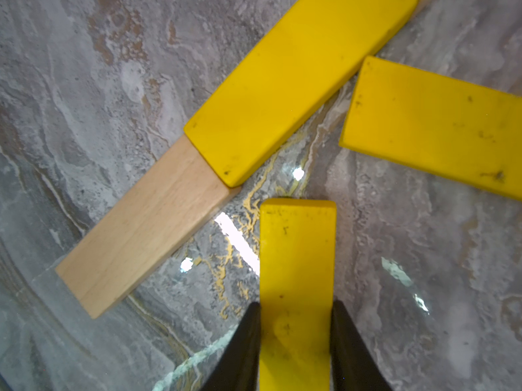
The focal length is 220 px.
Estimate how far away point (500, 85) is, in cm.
8.7
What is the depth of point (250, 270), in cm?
10.7
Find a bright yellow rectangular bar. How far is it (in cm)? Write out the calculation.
Pixel: (296, 222)
Edges: (260, 294), (332, 295)
Apparent size = √((332 - 260)² + (295 - 294)²) = 72 px
True size ≈ 2.9 cm
Distance from the camera = focal length · true size / apparent size = 220 · 2.9 / 72 = 8.9 cm
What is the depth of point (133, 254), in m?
0.097
